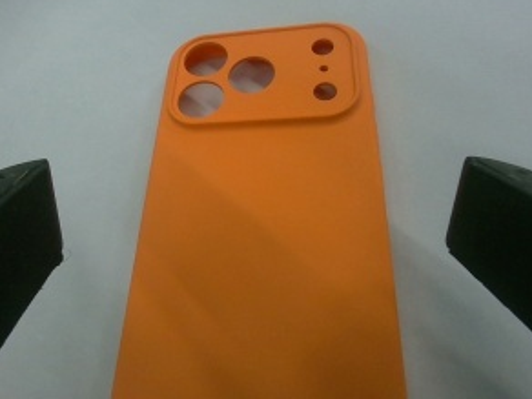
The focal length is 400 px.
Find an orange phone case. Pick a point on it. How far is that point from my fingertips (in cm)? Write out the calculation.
Where the fingertips would meet: at (256, 203), depth ≈ 11.2 cm
Orange phone case: at (261, 319), depth ≈ 10.6 cm
Forward = object depth − fingertip depth = 10.6 − 11.2 = -0.6 cm
Right of the fingertips ≈ 0.1 cm
Down from the fingertips ≈ 3.1 cm
Total distance = √(forward² + right² + down²) = √((-0.6)² + 0.1² + 3.1²) = 3.2 cm
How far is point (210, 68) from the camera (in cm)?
15.6
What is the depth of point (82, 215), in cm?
14.6
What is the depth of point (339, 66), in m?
0.138
